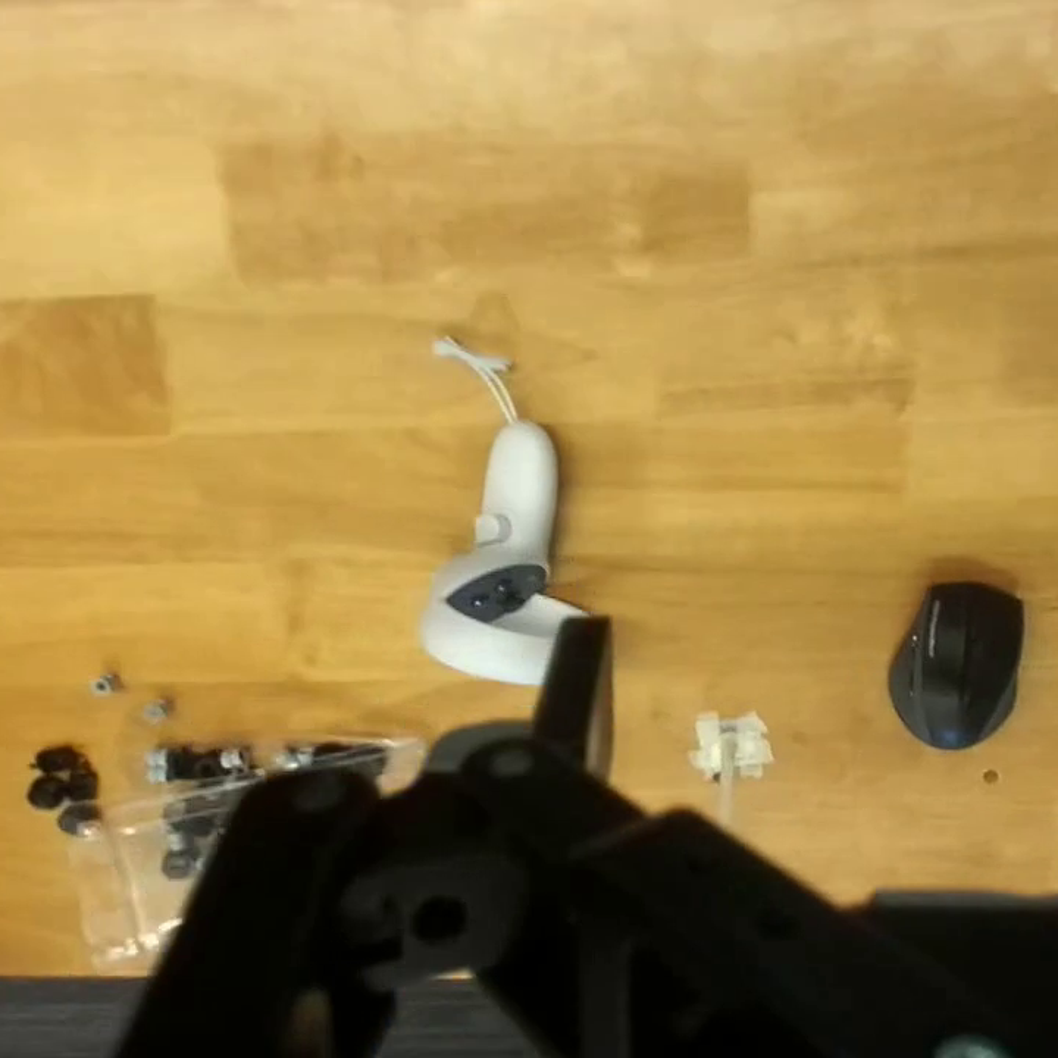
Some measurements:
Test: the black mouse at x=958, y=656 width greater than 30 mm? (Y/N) Y
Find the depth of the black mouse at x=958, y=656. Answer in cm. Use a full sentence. The range from the camera to the black mouse at x=958, y=656 is 59.3 cm.
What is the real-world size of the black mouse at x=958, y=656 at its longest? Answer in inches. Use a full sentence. Based on the photo, the length of the black mouse at x=958, y=656 is estimated at 3.7 in.
